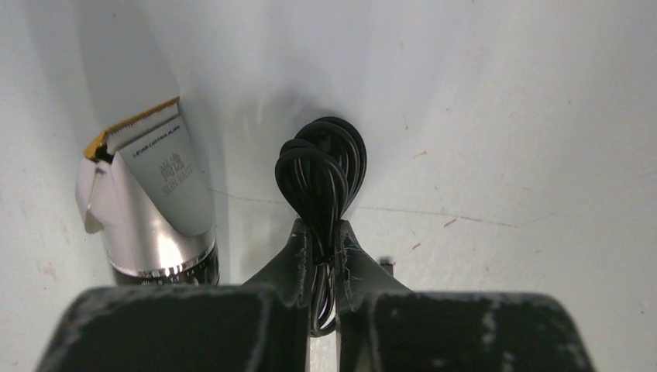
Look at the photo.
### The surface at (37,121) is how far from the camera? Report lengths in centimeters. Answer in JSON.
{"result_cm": 13.7}

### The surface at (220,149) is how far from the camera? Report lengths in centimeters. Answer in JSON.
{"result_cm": 14.1}

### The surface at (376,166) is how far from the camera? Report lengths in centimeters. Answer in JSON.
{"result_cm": 14.2}

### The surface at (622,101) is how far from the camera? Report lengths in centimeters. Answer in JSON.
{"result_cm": 12.8}

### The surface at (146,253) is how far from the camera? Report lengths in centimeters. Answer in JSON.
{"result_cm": 11.8}

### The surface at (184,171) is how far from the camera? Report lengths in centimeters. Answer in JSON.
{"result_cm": 12.6}

